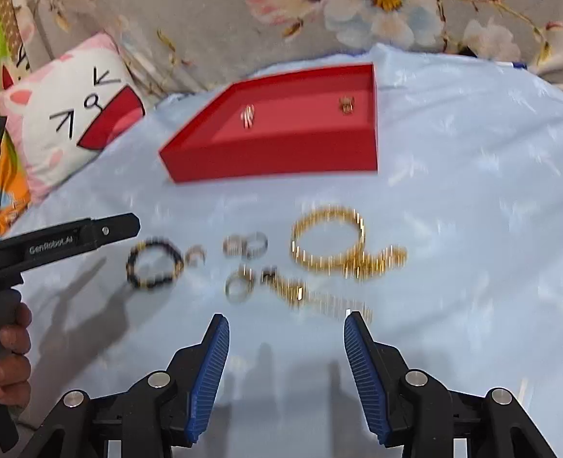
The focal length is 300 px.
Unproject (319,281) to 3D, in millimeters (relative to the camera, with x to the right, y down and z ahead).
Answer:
(25, 35, 196)

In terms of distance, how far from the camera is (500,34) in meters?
0.361

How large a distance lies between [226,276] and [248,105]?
375mm

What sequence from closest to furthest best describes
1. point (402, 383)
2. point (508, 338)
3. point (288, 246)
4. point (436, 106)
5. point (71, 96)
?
point (402, 383)
point (508, 338)
point (288, 246)
point (436, 106)
point (71, 96)

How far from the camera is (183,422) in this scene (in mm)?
60

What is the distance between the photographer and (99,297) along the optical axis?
0.778ft

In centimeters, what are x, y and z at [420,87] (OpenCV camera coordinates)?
(20.9, -21.9, 38.6)

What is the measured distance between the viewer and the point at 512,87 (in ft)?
1.071

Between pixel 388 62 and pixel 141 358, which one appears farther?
pixel 388 62

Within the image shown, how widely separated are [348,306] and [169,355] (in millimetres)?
122

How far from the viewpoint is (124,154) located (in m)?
0.515

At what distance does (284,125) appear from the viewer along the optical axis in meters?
0.397

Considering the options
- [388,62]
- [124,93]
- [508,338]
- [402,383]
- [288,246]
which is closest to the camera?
[402,383]

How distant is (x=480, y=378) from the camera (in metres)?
0.117

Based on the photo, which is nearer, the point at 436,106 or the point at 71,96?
the point at 436,106

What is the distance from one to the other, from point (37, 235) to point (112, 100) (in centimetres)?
59.2

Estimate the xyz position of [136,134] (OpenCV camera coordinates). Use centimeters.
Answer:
(-30.3, -20.1, 55.8)

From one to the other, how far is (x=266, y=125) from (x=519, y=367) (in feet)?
1.318

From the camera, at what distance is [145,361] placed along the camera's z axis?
178 millimetres

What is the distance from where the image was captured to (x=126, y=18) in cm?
51.4

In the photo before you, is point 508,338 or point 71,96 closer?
point 508,338

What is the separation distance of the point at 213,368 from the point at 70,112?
68.0cm

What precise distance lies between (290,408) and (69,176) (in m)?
0.672
